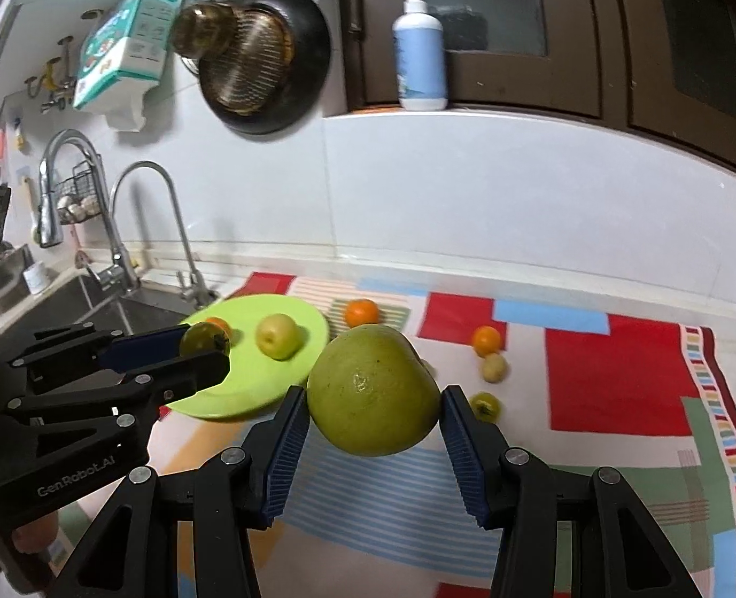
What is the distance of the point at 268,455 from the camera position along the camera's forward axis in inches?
2.97

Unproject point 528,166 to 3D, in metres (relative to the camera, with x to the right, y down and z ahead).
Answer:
(0.187, -0.156, 0.330)

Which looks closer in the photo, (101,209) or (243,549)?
(243,549)

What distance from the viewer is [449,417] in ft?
0.326

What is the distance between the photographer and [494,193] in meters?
0.364

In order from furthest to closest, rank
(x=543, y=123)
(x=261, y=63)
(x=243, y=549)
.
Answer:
1. (x=261, y=63)
2. (x=543, y=123)
3. (x=243, y=549)

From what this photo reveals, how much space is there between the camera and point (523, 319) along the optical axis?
1.225 ft

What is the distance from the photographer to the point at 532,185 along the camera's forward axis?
13.36 inches

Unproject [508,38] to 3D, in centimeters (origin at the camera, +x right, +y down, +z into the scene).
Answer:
(18.5, -35.1, 30.8)

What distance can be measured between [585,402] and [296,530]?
280 millimetres

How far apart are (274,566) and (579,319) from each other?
16.26 inches

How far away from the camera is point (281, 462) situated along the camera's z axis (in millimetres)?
79

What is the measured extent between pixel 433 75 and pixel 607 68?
248 millimetres

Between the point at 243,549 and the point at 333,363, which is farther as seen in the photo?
the point at 333,363

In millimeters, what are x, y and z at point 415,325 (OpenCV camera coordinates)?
(57, 32, 393)

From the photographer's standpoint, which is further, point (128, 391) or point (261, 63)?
point (261, 63)

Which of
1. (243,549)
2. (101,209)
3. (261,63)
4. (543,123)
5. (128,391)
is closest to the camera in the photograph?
(243,549)

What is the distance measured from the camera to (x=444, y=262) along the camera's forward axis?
0.431 meters

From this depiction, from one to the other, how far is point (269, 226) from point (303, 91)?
0.226 metres

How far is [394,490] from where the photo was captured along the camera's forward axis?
0.215m

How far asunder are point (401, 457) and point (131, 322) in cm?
53.7

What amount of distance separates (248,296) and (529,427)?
0.388 meters

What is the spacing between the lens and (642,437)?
0.206 m
